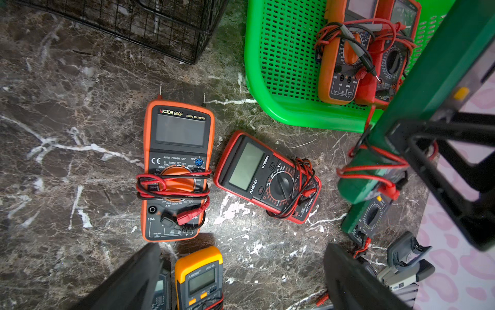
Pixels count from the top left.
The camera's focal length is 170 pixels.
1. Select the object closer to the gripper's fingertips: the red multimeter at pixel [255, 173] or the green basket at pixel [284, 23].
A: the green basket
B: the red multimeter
B
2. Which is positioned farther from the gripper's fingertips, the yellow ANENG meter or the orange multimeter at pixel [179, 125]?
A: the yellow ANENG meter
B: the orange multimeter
A
